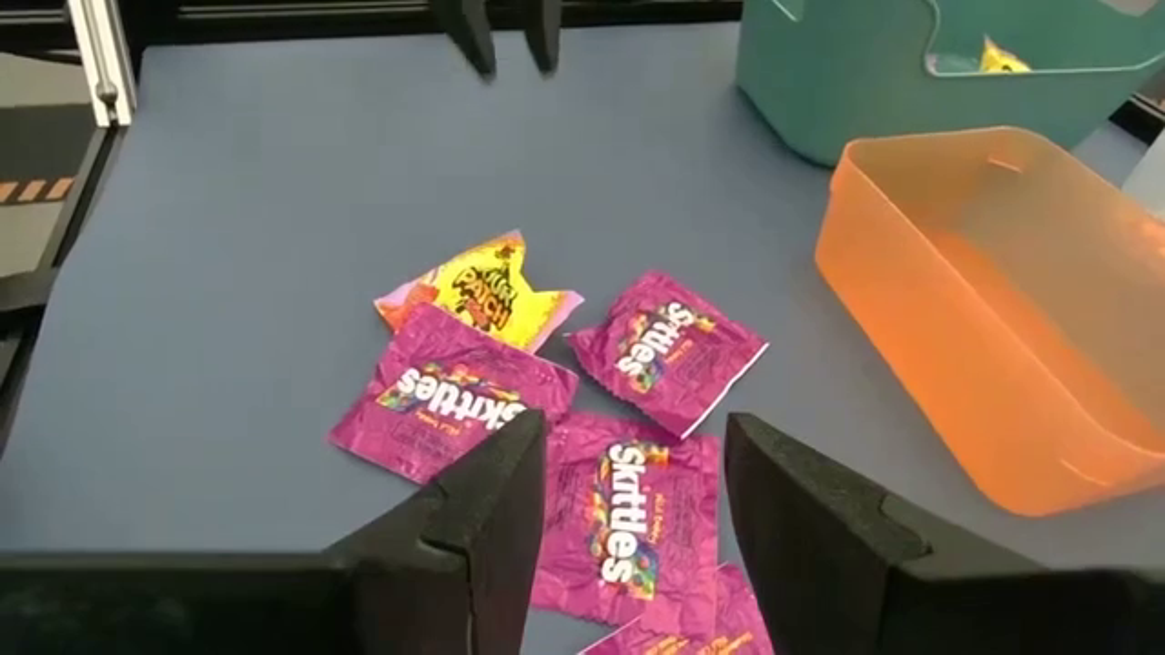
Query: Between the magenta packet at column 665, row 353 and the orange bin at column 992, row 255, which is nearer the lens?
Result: The magenta packet sits closer.
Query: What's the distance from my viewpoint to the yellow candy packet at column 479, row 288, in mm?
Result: Looks like 276mm.
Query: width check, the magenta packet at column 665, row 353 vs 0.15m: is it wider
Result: no
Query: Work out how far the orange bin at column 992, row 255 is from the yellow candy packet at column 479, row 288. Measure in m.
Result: They're about 0.293m apart.
